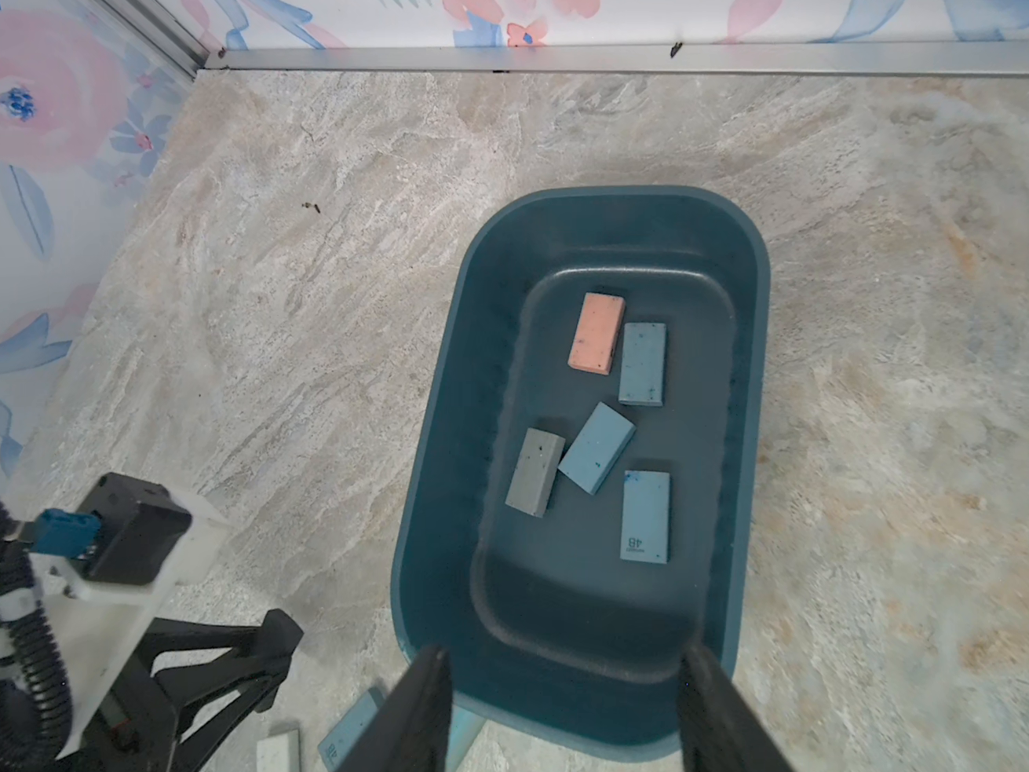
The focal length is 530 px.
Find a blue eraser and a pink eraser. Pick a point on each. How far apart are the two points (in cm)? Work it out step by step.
Blue eraser: at (594, 451), depth ≈ 30.0 cm
Pink eraser: at (599, 321), depth ≈ 32.0 cm
Difference across the image ≈ 7.1 cm
Depth difference = 32.0 - 30.0 = 2.0 cm
Total distance = sqrt(difference across the image^2 + depth difference^2) = sqrt(7.1^2 + 2.0^2) = 7.4 cm
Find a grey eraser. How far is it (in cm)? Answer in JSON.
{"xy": [531, 484], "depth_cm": 30.5}
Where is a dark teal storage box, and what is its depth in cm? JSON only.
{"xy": [563, 625], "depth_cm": 28.9}
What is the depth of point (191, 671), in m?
0.248
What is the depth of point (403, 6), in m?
0.447
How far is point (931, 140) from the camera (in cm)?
30.3
